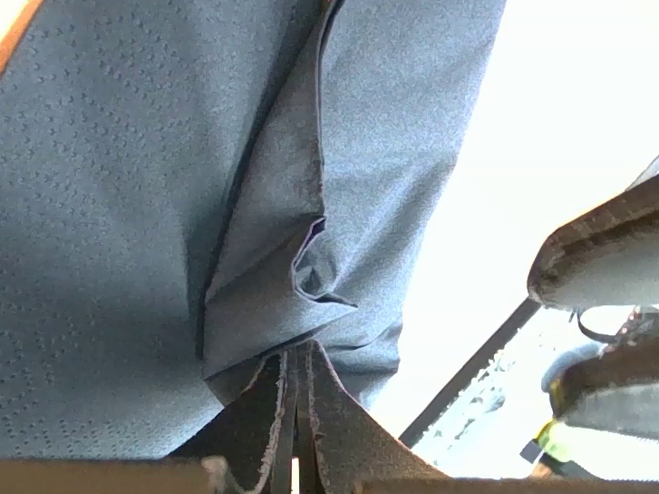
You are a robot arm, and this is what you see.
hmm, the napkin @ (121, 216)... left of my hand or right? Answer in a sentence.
With the gripper as reference, the napkin @ (121, 216) sits to the left.
